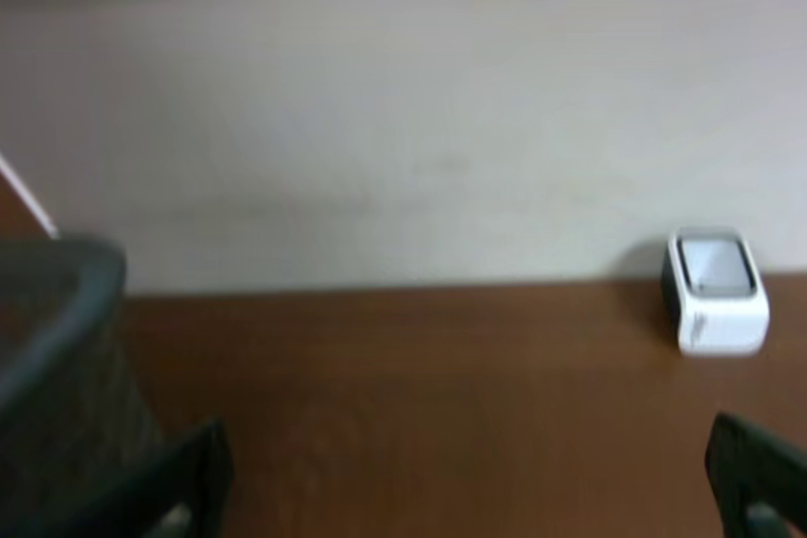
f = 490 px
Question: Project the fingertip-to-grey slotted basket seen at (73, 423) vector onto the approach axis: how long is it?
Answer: 92 millimeters

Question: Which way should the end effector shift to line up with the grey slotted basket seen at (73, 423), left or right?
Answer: Left

